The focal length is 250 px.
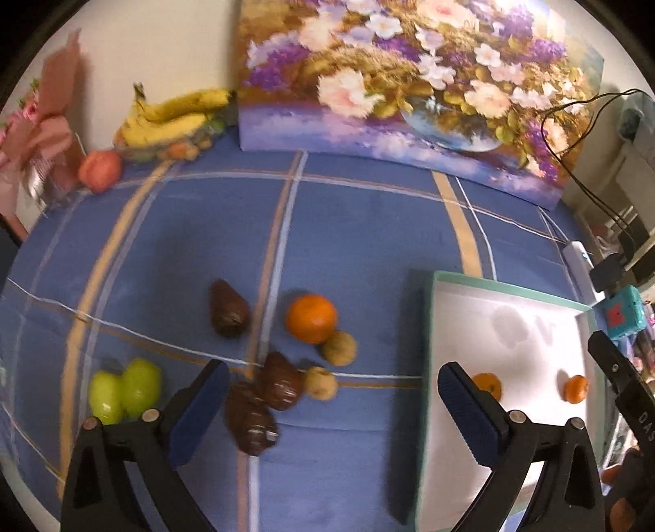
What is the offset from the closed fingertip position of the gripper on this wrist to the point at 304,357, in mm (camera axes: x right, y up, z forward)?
(-21, -22, 66)

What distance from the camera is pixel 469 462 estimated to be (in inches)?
6.18

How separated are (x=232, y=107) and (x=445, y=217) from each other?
37.1 cm

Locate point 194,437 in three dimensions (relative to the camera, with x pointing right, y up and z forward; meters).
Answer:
(-0.047, -0.052, 0.066)

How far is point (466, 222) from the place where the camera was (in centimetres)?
28.3

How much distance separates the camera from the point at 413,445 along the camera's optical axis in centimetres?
16.8

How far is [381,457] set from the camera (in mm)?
162

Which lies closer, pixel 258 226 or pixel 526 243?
pixel 258 226

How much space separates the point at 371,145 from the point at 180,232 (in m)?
0.28

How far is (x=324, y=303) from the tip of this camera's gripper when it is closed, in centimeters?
6.5

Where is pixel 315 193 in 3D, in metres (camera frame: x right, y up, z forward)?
(-0.019, 0.111, 0.282)

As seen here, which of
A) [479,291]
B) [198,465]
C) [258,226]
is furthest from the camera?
[258,226]

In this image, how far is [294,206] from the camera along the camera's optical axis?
269mm

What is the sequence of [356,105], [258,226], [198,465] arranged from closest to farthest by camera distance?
[198,465], [258,226], [356,105]

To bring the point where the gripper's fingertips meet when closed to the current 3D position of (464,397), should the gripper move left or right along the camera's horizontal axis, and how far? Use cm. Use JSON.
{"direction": "right", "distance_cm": 5.0}

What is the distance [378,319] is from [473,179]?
1.000 ft

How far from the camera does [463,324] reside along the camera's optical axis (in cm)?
21.9

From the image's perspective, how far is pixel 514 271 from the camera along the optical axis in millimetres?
256

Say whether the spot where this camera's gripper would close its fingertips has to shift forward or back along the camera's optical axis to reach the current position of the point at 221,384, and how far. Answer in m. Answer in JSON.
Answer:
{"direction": "back", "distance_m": 0.038}

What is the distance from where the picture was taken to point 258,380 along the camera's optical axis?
167 millimetres

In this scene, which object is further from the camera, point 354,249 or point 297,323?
point 354,249

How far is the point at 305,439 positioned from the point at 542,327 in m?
0.29

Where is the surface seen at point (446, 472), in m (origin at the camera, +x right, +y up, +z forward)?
(0.097, -0.157, 0.153)

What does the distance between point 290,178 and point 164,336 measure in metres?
0.23

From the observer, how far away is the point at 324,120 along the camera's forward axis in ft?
0.95

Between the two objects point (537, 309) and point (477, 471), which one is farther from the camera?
point (537, 309)

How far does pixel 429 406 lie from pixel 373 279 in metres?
0.12
